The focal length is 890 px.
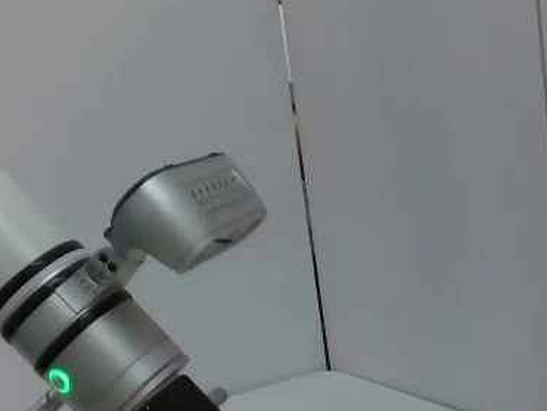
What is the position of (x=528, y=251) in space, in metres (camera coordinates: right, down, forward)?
(0.208, 0.037, 0.715)

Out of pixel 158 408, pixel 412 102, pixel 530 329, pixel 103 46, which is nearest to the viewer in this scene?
pixel 158 408

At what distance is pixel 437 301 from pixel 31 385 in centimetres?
42.1

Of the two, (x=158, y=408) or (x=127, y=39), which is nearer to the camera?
(x=158, y=408)

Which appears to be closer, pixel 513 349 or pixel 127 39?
pixel 513 349

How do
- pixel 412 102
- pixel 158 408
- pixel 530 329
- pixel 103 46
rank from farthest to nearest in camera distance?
1. pixel 103 46
2. pixel 412 102
3. pixel 530 329
4. pixel 158 408

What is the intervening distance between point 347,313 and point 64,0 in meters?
0.44

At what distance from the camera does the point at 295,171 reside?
1.04 metres

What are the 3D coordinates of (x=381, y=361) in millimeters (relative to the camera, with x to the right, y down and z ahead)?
(116, 170, 958)

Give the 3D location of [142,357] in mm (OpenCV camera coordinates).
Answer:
(-61, 72, 425)

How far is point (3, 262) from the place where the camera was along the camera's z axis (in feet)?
1.43

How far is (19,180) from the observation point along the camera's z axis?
3.015ft

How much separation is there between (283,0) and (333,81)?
0.425ft

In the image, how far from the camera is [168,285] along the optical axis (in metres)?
0.98

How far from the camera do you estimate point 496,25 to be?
0.70 metres

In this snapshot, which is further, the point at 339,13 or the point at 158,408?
the point at 339,13

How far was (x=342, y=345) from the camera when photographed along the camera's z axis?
3.370ft

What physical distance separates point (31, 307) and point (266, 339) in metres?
0.62

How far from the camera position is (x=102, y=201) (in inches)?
37.43

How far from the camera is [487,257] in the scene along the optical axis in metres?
0.76

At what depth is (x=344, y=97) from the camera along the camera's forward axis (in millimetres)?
929

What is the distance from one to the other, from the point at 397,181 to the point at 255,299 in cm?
24.8

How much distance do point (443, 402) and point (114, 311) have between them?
0.51 meters
